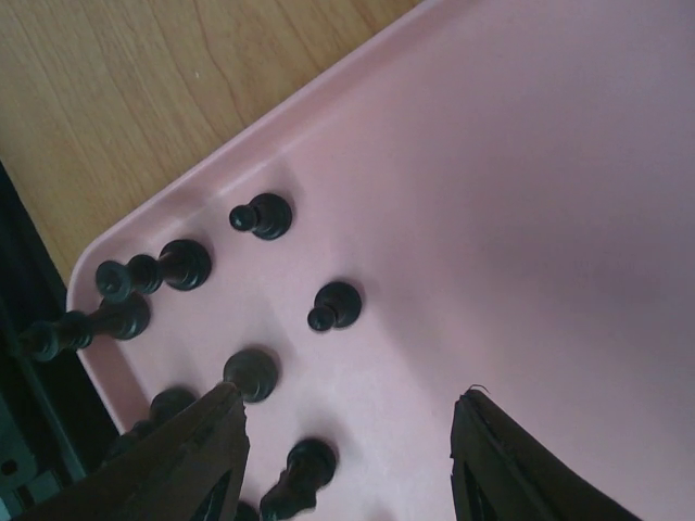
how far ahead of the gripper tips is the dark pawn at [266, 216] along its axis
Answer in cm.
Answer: 6 cm
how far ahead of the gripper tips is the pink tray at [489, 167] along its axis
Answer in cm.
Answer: 5 cm
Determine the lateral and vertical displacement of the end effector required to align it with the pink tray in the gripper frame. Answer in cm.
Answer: 4 cm to the right and 4 cm up
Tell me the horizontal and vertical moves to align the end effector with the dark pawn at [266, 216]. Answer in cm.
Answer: 3 cm to the left and 3 cm up
